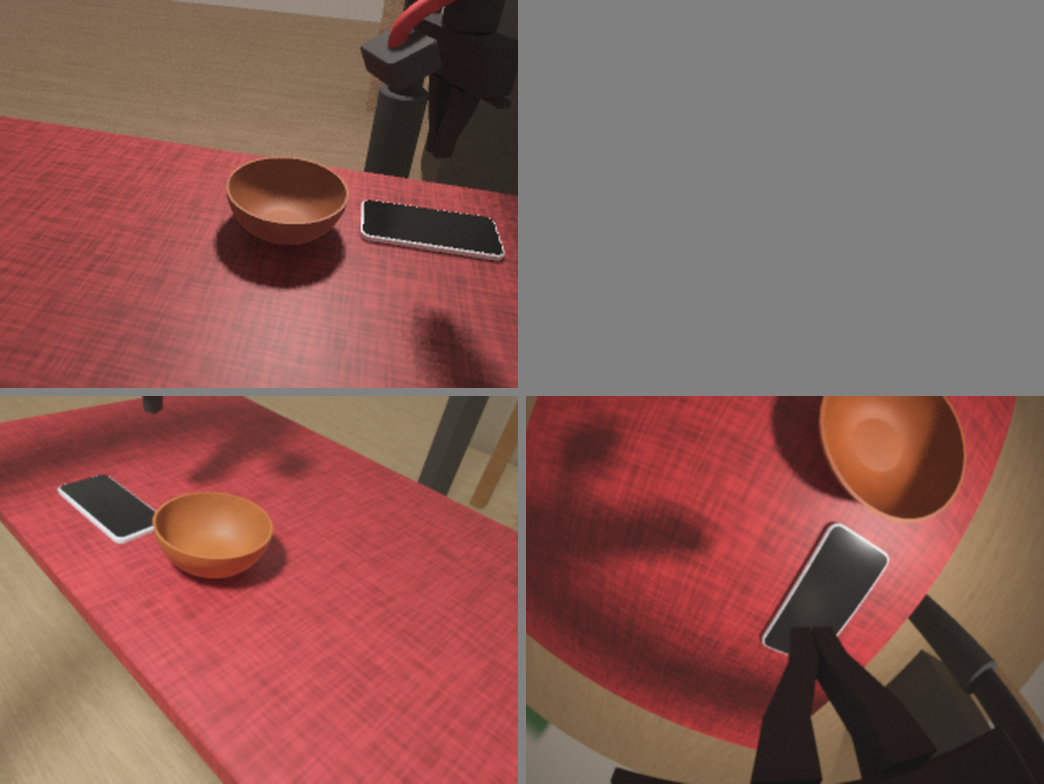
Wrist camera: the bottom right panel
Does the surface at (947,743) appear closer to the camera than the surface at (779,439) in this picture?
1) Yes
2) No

2)

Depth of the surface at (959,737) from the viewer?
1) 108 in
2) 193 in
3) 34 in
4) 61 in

3)

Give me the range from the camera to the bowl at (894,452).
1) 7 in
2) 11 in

1)

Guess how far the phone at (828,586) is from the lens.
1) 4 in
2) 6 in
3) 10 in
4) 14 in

3)

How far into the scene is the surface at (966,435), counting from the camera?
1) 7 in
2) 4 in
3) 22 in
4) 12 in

1)

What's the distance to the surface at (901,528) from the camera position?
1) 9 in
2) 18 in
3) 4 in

1)

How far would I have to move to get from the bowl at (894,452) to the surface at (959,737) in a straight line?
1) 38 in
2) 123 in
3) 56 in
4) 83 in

3)

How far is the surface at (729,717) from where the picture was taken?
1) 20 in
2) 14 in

2)

